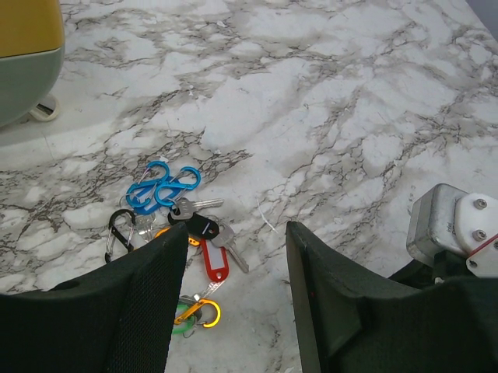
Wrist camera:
[request] Should someone behind the camera, looking the same way, grab the black clip with their right or left hand to avoid reaching across their body?
[reply] Left
[request] Reading the image from its right edge, does the black clip come later than the silver key seen at (223, 240)?
[reply] Yes
